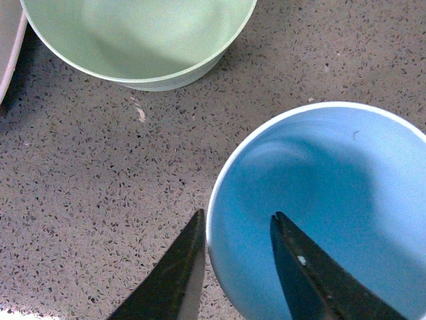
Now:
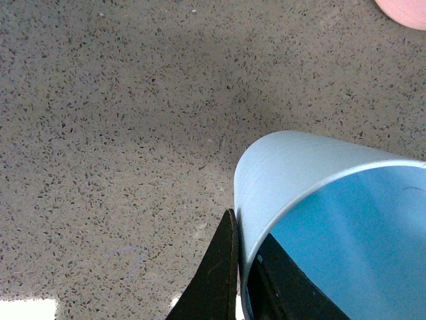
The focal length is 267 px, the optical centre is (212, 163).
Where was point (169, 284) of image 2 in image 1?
out of view
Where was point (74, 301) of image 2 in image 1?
out of view
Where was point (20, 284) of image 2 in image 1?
out of view
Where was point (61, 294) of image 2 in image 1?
out of view
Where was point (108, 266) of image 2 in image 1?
out of view
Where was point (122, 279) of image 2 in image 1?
out of view
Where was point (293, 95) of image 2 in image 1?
out of view
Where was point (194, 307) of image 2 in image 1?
on the gripper
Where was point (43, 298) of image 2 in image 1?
out of view
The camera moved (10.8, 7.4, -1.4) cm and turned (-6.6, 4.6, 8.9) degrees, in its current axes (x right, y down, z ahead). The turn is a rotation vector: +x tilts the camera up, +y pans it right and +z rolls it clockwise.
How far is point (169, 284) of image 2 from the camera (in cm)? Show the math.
Match in image 1: out of view, so can't triangulate
Estimated depth ≈ 19.2 cm
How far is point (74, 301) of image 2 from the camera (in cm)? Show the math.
Match in image 1: out of view, so can't triangulate
Estimated depth ≈ 18.4 cm
